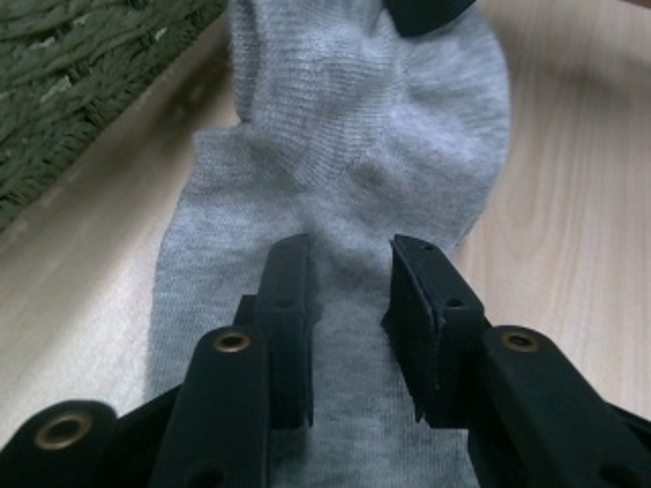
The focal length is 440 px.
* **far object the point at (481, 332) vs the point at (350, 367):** The point at (350, 367)
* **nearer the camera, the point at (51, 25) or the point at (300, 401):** The point at (300, 401)
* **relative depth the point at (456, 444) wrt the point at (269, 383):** 1 inch
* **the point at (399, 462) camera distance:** 3 inches
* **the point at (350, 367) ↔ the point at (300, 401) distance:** 1 inch
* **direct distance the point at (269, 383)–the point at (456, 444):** 2 inches
